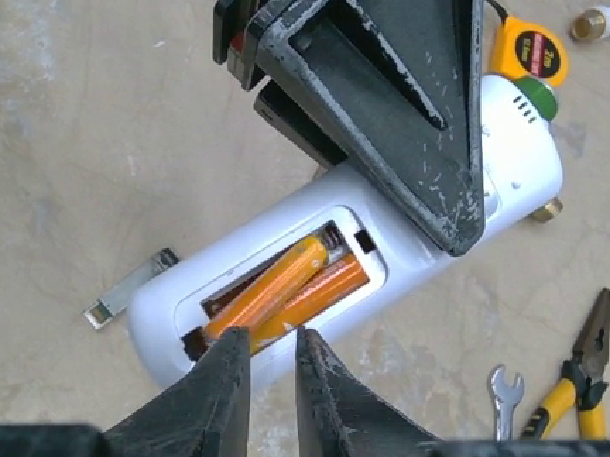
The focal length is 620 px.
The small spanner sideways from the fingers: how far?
14.8cm to the right
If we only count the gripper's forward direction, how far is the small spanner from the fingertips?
~11.0cm
